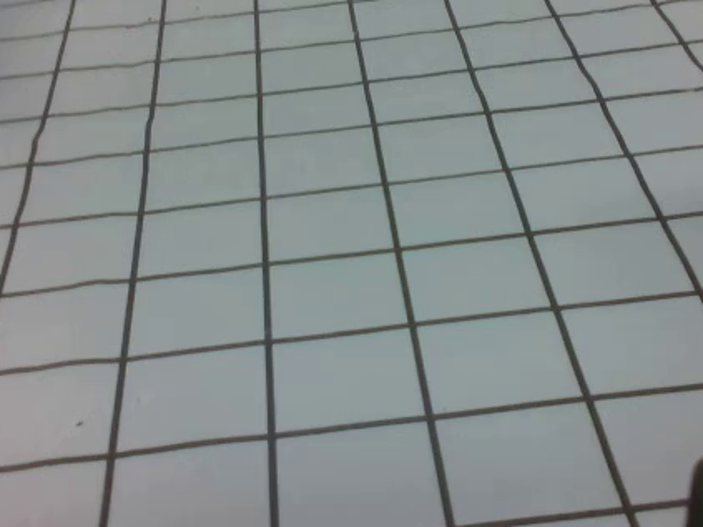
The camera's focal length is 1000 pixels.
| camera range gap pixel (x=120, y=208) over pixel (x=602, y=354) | 6.9 cm. |
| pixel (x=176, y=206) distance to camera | 40.0 cm. |
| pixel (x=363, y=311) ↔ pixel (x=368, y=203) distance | 6.0 cm. |
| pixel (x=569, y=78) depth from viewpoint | 45.5 cm. |
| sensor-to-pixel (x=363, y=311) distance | 35.1 cm. |
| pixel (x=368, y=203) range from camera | 39.5 cm. |
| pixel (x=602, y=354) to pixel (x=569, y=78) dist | 16.8 cm. |
